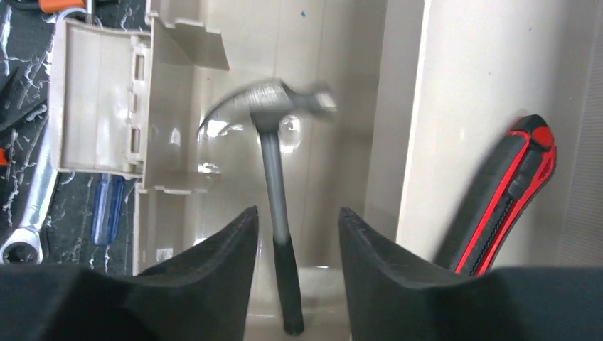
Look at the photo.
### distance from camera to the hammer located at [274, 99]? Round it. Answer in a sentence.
The hammer located at [274, 99] is at a depth of 21 centimetres.

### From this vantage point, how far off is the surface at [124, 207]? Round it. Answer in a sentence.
The surface at [124, 207] lies at roughly 28 centimetres from the camera.

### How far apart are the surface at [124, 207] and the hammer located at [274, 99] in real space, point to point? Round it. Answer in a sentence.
The Euclidean distance from the surface at [124, 207] to the hammer located at [274, 99] measures 18 centimetres.

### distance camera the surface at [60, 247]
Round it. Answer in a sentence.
The camera depth at the surface at [60, 247] is 28 centimetres.

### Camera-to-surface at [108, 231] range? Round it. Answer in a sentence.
The camera sees the surface at [108, 231] at a depth of 27 centimetres.

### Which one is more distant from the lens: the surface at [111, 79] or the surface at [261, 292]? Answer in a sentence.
Seen from the camera, of the surface at [111, 79] and the surface at [261, 292] the further one is the surface at [261, 292].

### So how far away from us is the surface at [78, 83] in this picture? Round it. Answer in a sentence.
The z-distance from the camera to the surface at [78, 83] is 18 centimetres.

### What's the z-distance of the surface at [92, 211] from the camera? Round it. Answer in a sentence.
Seen from the camera, the surface at [92, 211] lies at a depth of 28 centimetres.

